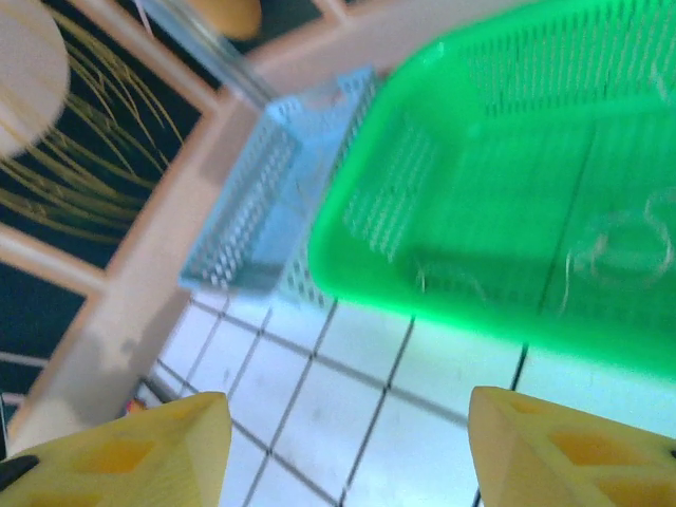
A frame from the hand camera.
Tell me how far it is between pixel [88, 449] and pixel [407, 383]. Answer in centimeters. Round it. 30 cm
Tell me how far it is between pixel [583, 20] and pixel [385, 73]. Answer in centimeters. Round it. 32 cm
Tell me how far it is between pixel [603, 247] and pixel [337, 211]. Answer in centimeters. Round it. 20 cm
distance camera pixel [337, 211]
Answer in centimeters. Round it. 36 cm
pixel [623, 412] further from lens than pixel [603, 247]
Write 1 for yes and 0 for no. 0
